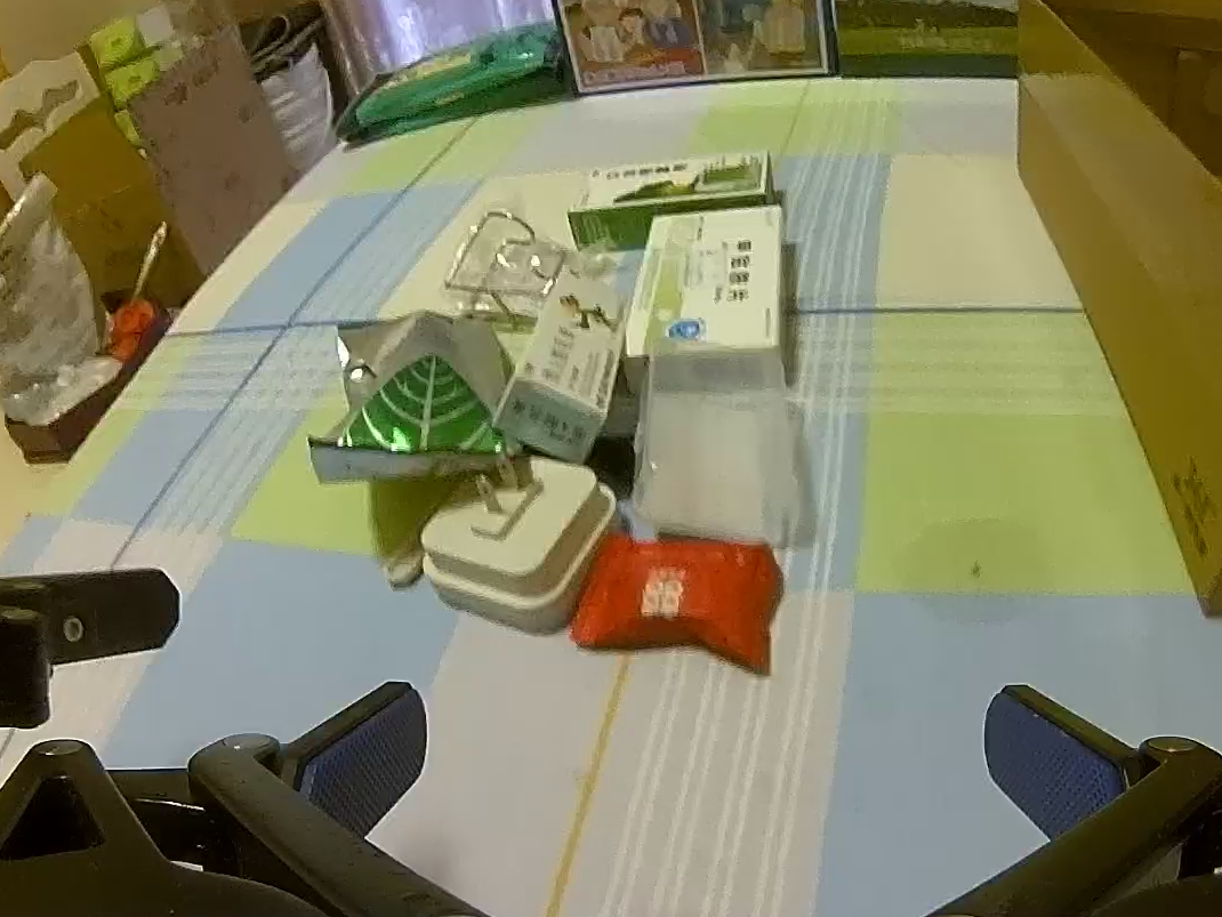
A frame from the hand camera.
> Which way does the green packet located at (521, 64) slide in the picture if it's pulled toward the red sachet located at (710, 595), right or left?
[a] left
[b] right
[b] right
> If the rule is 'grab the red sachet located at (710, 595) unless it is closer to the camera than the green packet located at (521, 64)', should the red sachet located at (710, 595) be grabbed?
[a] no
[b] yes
[a] no
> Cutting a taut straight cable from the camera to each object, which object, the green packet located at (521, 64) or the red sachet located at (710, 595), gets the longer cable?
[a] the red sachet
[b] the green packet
[b] the green packet
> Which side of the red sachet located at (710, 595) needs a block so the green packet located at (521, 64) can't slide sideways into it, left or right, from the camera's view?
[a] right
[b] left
[b] left
